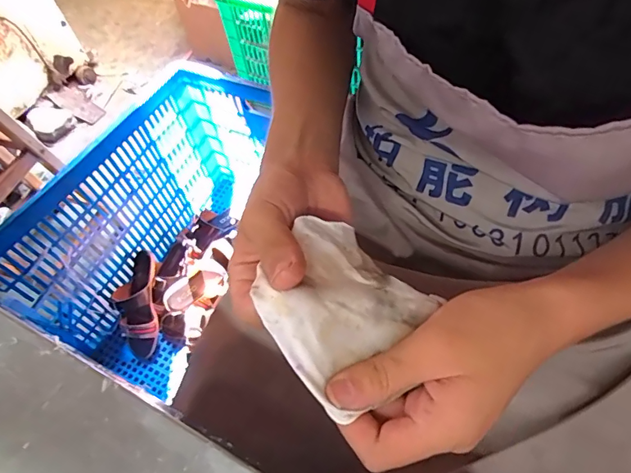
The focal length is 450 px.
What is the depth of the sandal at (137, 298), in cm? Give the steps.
Edges: (142, 250), (142, 359)
Actual size ≈ 25.8 cm
Apparent size = 359 - 250 = 109 px
Distance from the camera = focal length × actual size / apparent size = 450 × 25.8 / 109 = 106.5 cm
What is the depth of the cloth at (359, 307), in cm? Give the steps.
Edges: (293, 222), (422, 323)
Actual size ≈ 8.8 cm
Apparent size = √((422 - 293)² + (323 - 222)²) = 164 px
Distance from the camera = focal length × actual size / apparent size = 450 × 8.8 / 164 = 24.1 cm
